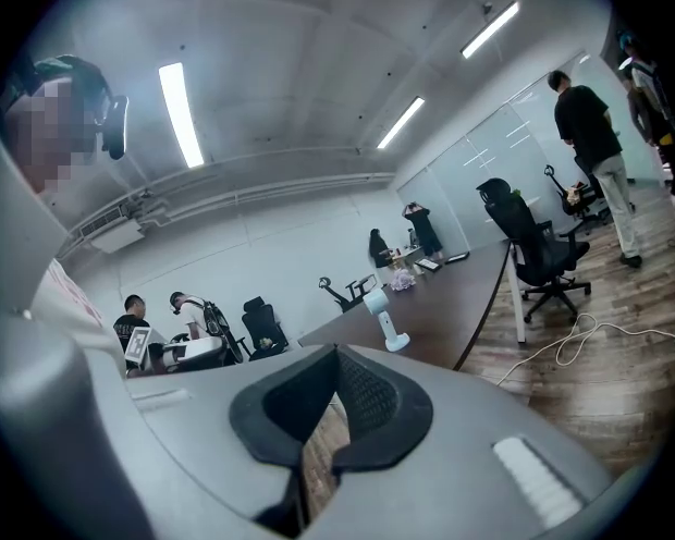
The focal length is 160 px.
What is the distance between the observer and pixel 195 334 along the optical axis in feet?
4.87

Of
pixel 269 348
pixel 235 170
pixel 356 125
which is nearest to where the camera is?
pixel 269 348

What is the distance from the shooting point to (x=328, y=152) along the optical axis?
308.3cm

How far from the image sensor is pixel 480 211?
2.50 m

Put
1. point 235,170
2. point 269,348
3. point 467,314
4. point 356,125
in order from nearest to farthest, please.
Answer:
point 467,314 → point 269,348 → point 235,170 → point 356,125

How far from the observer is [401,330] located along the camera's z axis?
1.686ft

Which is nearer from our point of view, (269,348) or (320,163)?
(269,348)

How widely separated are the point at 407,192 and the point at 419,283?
373.5 centimetres

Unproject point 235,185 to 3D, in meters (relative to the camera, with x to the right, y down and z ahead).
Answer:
(-1.824, -1.494, 2.459)

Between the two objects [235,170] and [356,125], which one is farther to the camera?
[356,125]

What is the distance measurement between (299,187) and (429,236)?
109.37 inches

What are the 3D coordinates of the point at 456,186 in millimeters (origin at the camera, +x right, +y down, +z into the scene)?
(2462, -1699, 2714)

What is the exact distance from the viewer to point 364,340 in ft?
1.89

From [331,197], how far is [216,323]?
3196 millimetres

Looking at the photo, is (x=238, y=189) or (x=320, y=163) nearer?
(x=238, y=189)

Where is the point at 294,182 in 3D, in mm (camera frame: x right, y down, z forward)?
(-747, -1513, 2584)

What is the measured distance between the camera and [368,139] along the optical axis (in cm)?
324.7

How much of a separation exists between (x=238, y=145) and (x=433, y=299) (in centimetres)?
354.2

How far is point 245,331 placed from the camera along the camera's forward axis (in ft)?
7.65

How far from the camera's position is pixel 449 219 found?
3.12m

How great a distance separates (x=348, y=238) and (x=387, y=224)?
1200 mm

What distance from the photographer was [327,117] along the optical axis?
243.4 centimetres

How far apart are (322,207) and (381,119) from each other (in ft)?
7.86
